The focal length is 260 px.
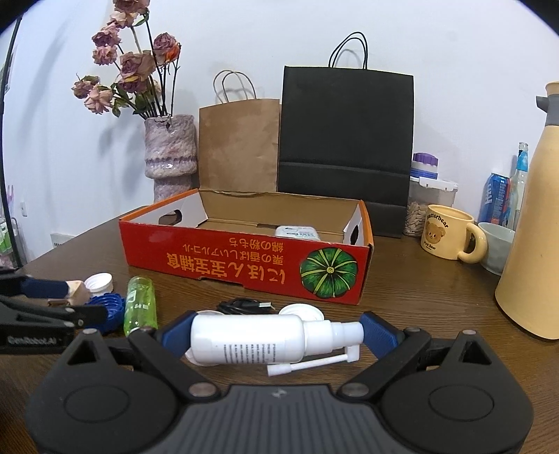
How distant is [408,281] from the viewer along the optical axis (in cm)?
32.6

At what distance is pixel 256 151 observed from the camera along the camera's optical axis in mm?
532

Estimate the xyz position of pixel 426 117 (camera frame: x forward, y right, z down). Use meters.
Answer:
(0.476, 0.341, -0.315)

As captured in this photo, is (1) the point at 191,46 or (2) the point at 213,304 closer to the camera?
(2) the point at 213,304

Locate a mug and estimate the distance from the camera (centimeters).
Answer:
[449,236], 38.0 centimeters

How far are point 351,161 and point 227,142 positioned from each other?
11.09 inches

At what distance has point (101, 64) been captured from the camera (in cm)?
40.9

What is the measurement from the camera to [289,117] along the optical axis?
45.3 centimetres

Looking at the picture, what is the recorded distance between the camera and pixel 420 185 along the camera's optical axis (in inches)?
17.15

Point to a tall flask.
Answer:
[531, 244]

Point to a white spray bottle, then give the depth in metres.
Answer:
[248, 344], 0.114 metres

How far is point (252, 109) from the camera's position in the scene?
0.51 m

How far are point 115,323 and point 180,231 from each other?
0.429 ft

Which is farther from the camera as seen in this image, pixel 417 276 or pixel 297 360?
pixel 417 276

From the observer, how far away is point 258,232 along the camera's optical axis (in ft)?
1.61

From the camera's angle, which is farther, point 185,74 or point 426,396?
point 185,74

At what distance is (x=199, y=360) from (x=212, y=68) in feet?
2.26

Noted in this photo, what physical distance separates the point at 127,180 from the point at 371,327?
85.4 centimetres

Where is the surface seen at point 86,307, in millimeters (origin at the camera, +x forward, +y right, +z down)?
(161, -155, 44)

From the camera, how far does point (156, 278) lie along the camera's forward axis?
31.9 cm

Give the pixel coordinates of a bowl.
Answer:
[496,244]
